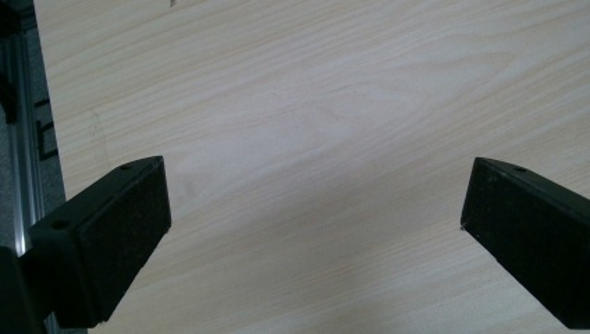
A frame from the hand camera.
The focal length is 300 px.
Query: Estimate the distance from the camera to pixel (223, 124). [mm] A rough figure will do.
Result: 197 millimeters
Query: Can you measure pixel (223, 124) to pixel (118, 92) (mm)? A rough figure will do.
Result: 83 millimeters
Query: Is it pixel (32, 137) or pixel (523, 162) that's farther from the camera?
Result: Pixel (32, 137)
